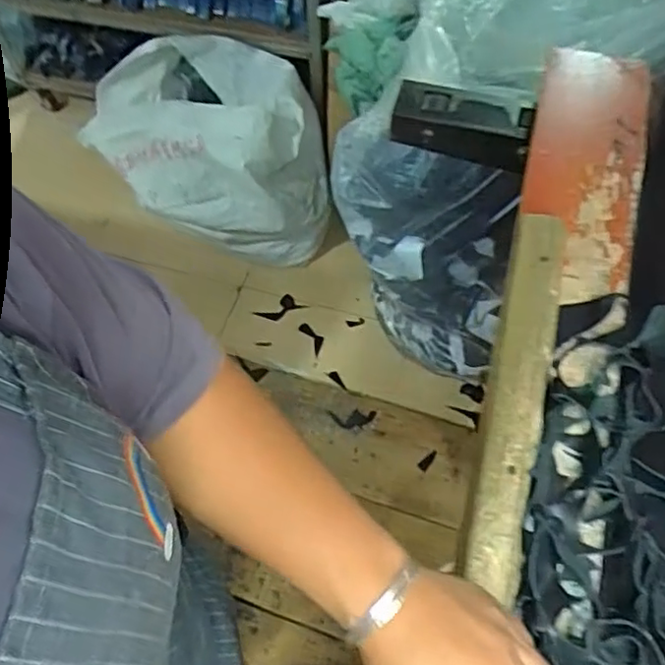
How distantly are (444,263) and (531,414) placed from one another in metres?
0.549

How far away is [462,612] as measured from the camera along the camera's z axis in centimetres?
36.7

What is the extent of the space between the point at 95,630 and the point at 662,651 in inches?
14.27

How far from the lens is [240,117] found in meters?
1.456

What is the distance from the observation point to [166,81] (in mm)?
1624

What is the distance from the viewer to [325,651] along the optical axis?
1220 millimetres

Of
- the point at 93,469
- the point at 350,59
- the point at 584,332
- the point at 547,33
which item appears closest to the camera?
the point at 93,469

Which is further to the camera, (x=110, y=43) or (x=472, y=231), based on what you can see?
(x=110, y=43)

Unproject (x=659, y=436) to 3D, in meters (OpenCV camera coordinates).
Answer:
(0.268, 0.085, 0.527)

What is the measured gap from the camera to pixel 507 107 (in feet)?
2.443

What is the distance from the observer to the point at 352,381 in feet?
5.499

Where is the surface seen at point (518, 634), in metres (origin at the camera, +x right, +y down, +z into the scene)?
(0.110, 0.178, 0.378)

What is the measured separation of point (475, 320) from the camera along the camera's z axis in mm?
1074

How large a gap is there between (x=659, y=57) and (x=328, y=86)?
84.0 centimetres

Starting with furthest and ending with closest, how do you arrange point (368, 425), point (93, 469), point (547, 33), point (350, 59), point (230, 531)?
1. point (368, 425)
2. point (350, 59)
3. point (547, 33)
4. point (230, 531)
5. point (93, 469)

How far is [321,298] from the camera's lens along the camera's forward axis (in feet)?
5.566

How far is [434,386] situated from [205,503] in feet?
4.275

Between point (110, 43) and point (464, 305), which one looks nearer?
point (464, 305)

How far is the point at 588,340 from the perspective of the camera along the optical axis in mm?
551

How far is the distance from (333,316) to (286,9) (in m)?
0.745

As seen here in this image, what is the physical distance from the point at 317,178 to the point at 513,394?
1.267 metres

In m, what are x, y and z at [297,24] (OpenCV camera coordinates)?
(-0.082, -0.723, 1.506)

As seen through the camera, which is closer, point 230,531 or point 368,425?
point 230,531
